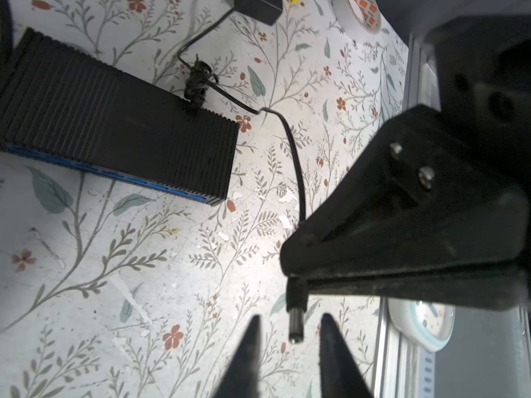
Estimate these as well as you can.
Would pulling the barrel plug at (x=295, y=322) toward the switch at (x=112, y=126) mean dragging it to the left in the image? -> yes
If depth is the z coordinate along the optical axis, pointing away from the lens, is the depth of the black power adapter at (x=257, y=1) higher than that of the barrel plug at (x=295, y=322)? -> yes
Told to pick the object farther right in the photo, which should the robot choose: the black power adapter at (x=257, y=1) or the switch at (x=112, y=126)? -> the black power adapter
